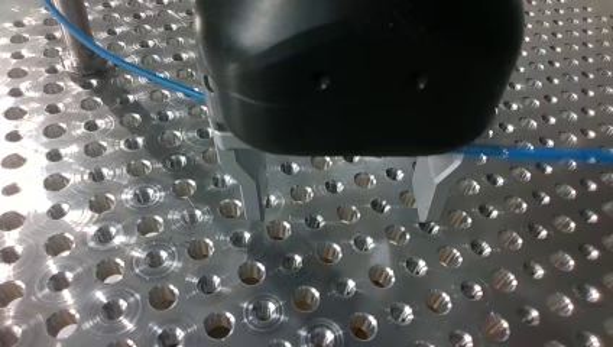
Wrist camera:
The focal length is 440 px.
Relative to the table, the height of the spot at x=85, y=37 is 2.0 centimetres.
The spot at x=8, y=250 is 0.0 centimetres above the table.
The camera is 13.2 centimetres above the table.
